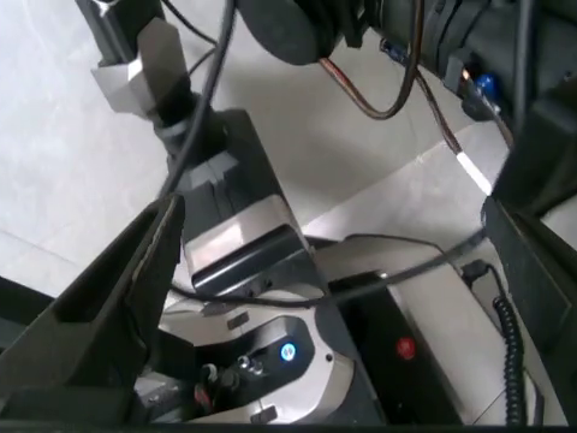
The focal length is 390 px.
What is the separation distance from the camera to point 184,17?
23.79 inches

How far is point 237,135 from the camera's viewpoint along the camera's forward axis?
0.675 m

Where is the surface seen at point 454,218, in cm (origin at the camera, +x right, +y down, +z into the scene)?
(37.1, 0.3, 85.6)

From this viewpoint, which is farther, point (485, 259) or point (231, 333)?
point (485, 259)

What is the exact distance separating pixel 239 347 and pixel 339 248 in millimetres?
335

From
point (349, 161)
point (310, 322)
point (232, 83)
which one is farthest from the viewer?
point (349, 161)

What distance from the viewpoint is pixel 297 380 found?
473 millimetres

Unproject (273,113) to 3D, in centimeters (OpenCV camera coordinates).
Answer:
(-2.9, -20.3, 77.1)

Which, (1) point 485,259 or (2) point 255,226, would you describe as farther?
(1) point 485,259

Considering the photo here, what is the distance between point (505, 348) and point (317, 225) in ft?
1.708

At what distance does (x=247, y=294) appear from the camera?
1.844 feet

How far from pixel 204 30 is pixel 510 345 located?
0.712m

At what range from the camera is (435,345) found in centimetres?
67.3

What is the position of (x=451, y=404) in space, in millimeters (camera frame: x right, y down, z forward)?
(258, 298, 606)

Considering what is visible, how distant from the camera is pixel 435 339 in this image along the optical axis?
67.7 centimetres

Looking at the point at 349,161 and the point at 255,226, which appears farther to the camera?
the point at 349,161

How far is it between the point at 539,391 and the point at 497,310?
0.137m

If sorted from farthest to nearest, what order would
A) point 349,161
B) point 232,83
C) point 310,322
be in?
point 349,161
point 232,83
point 310,322

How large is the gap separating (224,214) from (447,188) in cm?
55.8

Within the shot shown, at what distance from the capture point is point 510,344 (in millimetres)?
626

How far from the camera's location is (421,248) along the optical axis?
0.732m

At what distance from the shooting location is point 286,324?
1.695 ft

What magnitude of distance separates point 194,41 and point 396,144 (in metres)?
0.521
